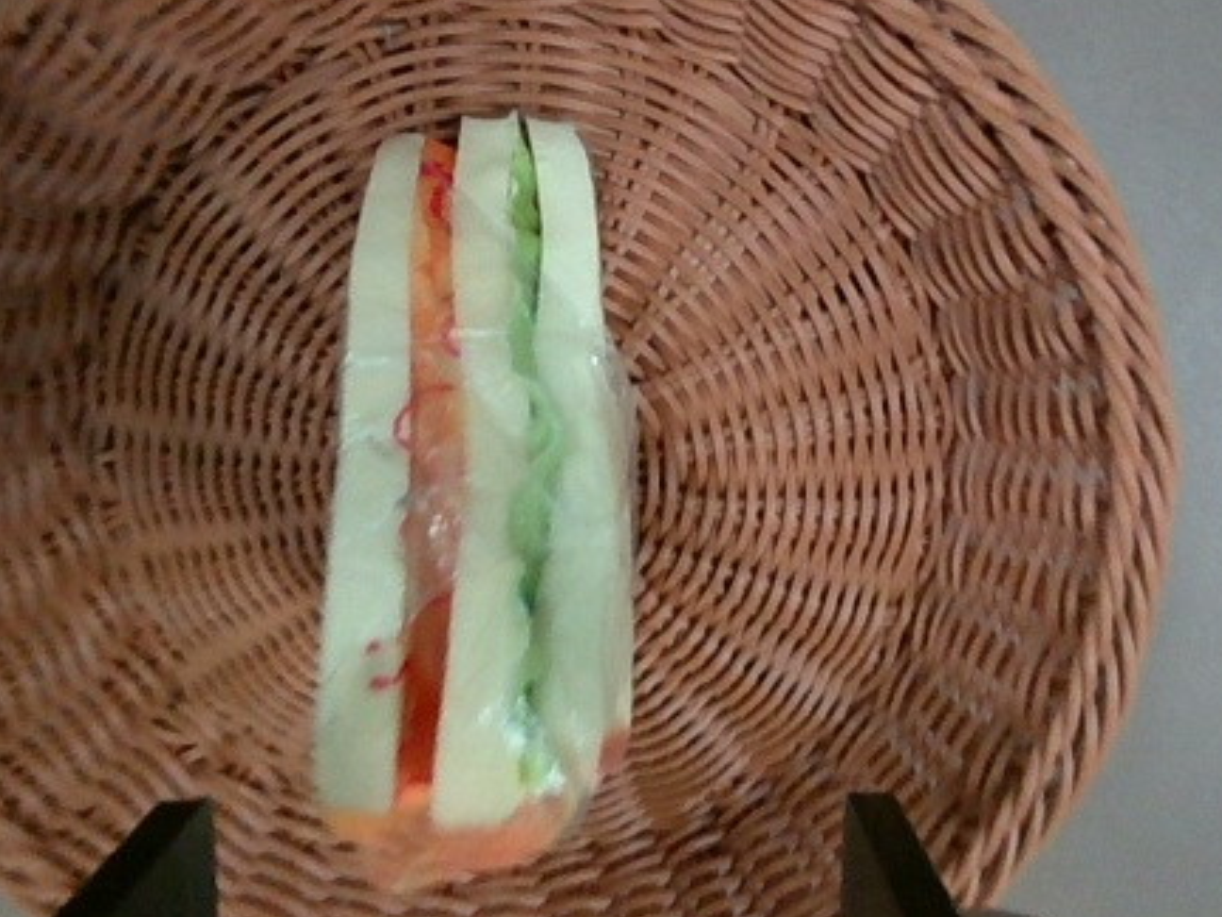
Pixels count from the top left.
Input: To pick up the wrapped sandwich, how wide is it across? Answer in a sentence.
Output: The wrapped sandwich has a width of 0.053 m.
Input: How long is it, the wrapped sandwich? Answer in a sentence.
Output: In the real world, the longest dimension of the wrapped sandwich is about 0.143 m.
